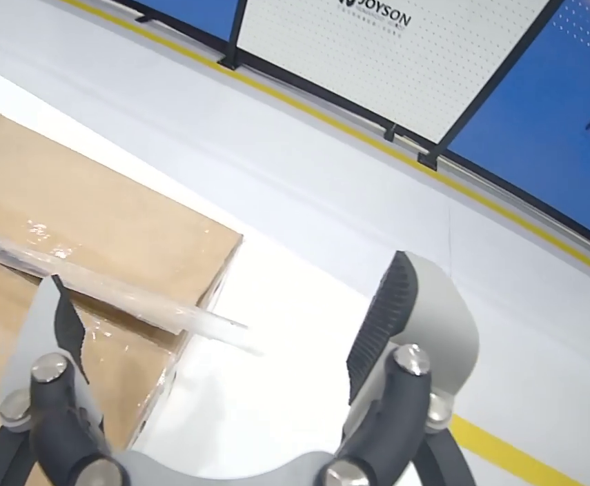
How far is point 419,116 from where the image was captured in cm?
222.8

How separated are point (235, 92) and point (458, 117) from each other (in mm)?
1367

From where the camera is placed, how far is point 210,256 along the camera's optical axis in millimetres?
244

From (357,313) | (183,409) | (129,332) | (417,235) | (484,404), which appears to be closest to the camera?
(129,332)

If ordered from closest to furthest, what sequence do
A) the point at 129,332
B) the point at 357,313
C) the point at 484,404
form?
the point at 129,332, the point at 357,313, the point at 484,404

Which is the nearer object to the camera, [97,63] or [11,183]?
[11,183]

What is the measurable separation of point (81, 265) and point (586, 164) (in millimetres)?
2718

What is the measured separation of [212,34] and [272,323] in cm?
230.8

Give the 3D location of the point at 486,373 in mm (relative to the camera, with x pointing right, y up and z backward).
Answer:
(710, -495, -1361)

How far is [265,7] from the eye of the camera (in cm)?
203.3

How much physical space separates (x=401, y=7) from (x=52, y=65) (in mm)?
1889

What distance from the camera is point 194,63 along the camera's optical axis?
199.5 centimetres

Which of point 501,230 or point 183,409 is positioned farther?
point 501,230

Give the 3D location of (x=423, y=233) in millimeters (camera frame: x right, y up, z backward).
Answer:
(628, 40, -1780)

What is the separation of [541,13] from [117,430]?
7.887 ft

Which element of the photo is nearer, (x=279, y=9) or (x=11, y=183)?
(x=11, y=183)

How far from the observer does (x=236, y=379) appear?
0.36 meters

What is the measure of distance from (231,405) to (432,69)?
2237 millimetres

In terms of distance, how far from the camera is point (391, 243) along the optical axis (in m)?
1.63

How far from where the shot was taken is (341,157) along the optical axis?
1940 millimetres

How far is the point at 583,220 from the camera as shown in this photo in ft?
7.72

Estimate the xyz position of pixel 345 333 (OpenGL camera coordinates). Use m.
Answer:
(0.063, -0.121, -0.454)

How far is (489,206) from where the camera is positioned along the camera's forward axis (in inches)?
86.93
